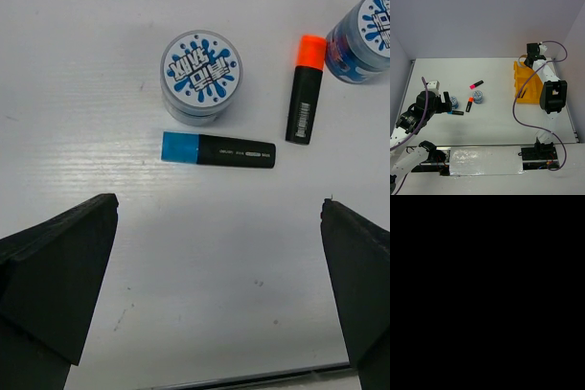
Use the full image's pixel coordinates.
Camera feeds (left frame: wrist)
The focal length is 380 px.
TCP to the blue-white tape roll seen at (x=201, y=76) along tool axis: 151 millimeters
jaw tips to the blue-capped highlighter seen at (x=217, y=148) forward along the tool axis: 143 millimeters
side shift to align with the blue-white tape roll seen at (x=201, y=76): 18 millimeters left
distance from fingertips to the orange-capped highlighter seen at (x=306, y=89): 237 millimeters
